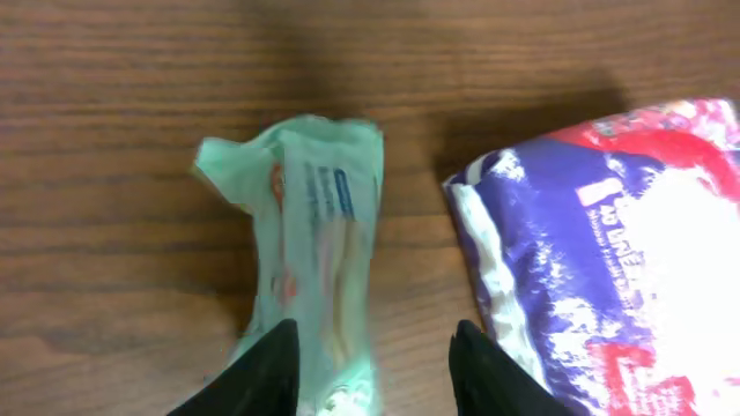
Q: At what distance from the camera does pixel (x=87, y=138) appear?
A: 140 millimetres.
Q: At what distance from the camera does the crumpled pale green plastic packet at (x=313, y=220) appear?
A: 114 millimetres.
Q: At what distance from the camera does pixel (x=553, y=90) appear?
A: 206 millimetres.
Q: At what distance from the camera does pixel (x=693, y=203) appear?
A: 135 millimetres.
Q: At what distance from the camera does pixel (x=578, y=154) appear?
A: 135 millimetres.
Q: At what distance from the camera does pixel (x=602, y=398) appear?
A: 121 millimetres.
